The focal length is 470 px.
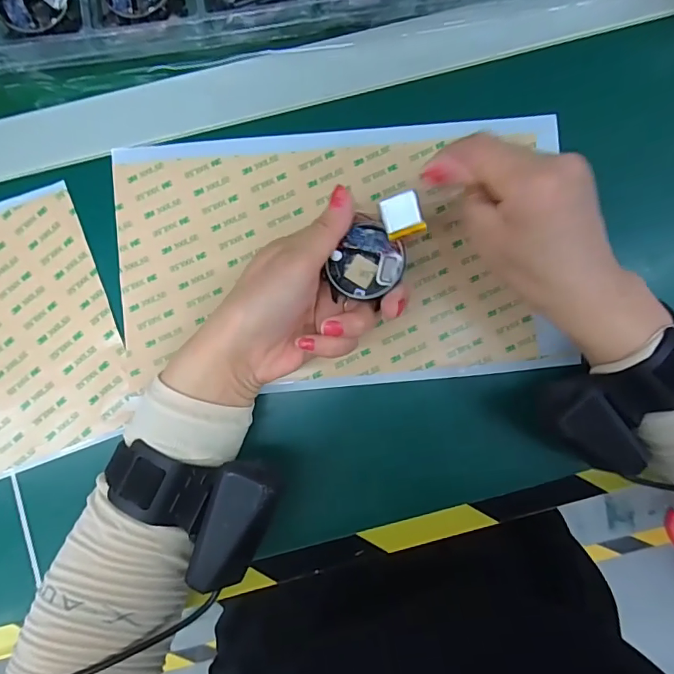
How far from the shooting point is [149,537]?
0.247 m

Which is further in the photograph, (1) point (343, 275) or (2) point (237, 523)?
(1) point (343, 275)

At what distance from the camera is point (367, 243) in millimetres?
264

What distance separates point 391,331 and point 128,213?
19.1cm

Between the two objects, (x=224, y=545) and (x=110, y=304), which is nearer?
(x=224, y=545)

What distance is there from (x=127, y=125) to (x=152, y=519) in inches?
9.83

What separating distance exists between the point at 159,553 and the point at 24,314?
0.586 feet

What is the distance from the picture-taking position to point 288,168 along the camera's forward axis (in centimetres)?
31.3

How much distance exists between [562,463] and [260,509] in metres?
0.201

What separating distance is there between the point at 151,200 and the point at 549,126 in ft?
0.893

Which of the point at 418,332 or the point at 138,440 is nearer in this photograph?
the point at 138,440

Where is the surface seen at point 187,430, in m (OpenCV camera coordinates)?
(-0.078, 0.049, 0.245)

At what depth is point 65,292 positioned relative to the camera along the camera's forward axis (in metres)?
0.307

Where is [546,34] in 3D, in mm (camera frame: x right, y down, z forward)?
(144, -208, 321)

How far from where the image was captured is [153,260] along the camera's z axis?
1.018ft

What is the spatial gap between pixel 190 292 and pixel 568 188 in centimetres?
22.9

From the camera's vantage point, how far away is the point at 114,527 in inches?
9.62

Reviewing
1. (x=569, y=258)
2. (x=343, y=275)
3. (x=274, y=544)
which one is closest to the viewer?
(x=569, y=258)

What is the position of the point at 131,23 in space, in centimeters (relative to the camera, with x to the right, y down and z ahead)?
(-13.2, -20.0, 29.8)

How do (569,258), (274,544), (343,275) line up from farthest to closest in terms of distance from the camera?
1. (274,544)
2. (343,275)
3. (569,258)

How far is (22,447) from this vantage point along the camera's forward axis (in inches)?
11.96

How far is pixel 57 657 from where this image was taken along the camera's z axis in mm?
230

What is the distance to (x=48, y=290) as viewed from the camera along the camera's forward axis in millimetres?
306
